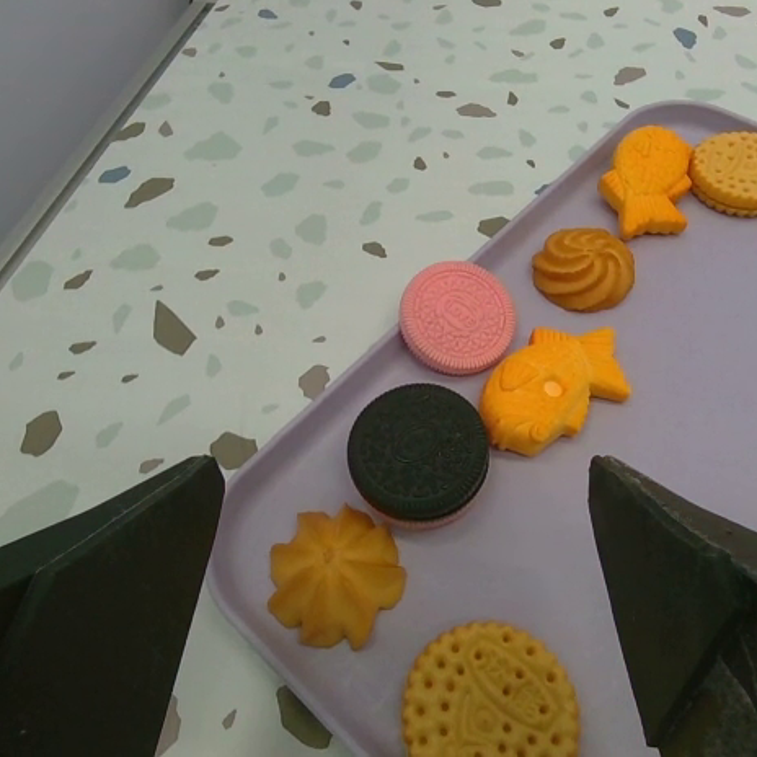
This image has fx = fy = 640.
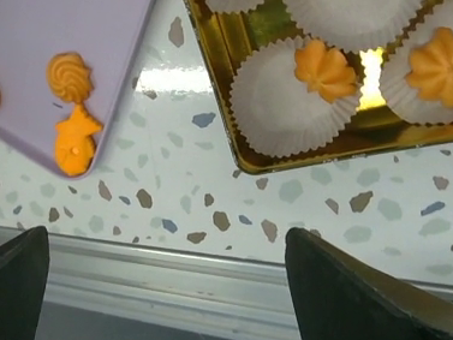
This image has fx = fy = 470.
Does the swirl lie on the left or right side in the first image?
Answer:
right
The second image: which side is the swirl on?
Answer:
left
